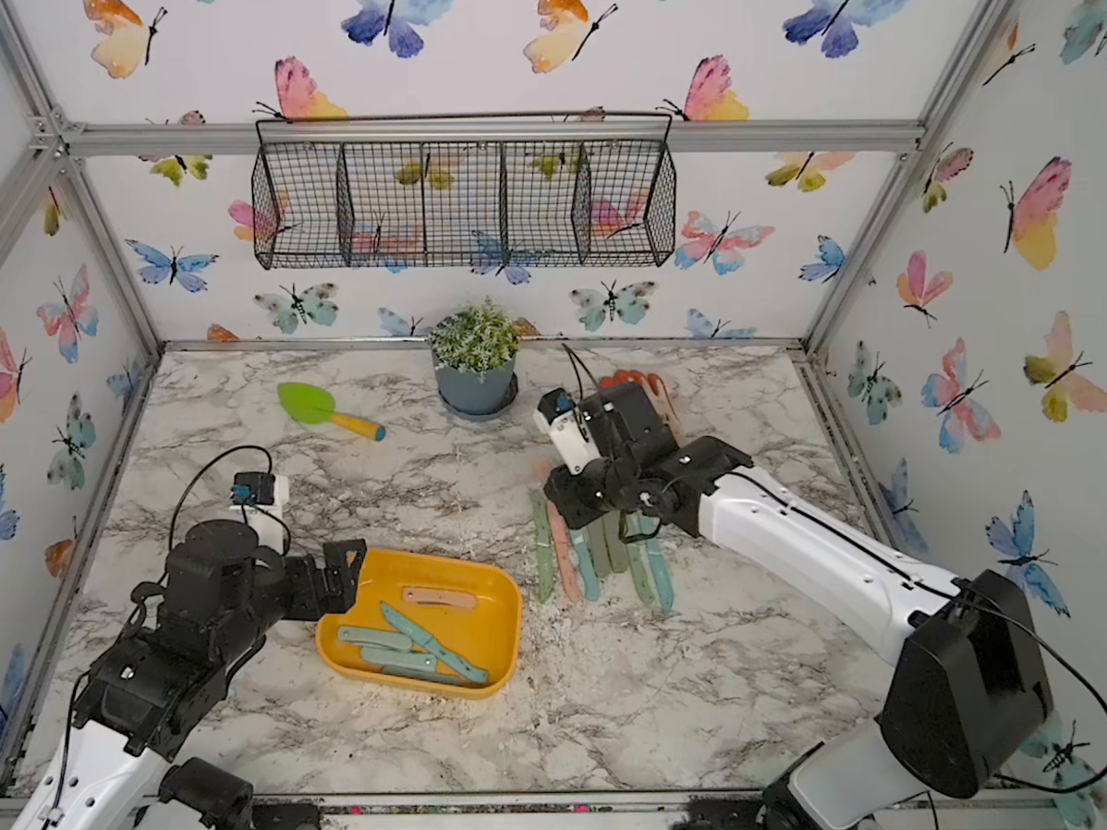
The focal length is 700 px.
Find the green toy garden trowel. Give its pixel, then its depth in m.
(311, 404), 1.155 m
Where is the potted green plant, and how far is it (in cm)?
(476, 347), 101.2 cm
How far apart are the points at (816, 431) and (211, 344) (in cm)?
104.6
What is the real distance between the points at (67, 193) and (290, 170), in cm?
32.8
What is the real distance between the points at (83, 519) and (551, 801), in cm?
78.0
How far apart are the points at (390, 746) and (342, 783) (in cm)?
6.6
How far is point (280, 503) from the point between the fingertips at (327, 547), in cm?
11.3
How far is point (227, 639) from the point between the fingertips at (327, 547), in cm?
19.2
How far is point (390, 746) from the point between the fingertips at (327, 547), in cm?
26.4
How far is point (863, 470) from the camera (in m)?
1.125
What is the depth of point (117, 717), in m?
0.501
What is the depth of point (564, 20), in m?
0.869
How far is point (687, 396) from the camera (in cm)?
116.3
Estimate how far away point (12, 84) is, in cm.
87.4
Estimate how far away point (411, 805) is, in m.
0.786
